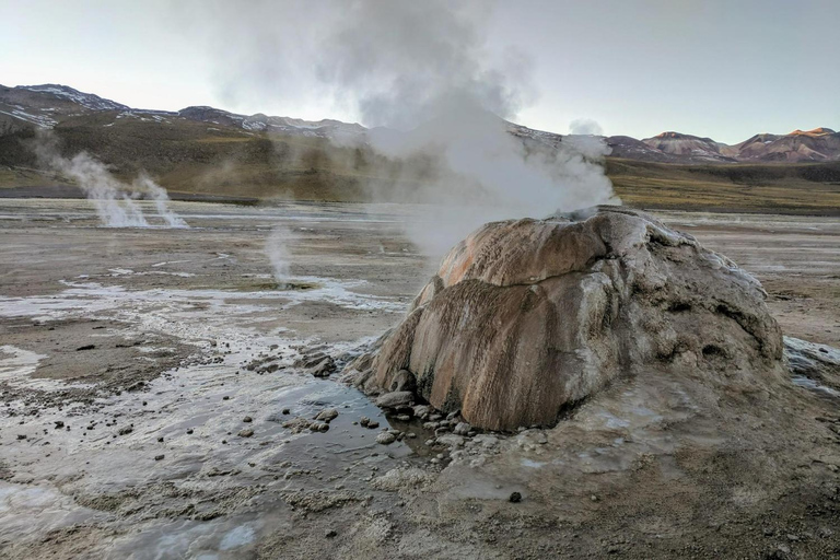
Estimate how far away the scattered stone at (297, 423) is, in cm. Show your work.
Edge pixels: (282, 424), (311, 424)
Actual span: about 33.0 cm
Span in the image = 311 - 282 = 29 px
Focal length: about 520 px
Distance from the camera = focal length * actual span / span in the image = 520 * 33.0 / 29 = 591.7 cm
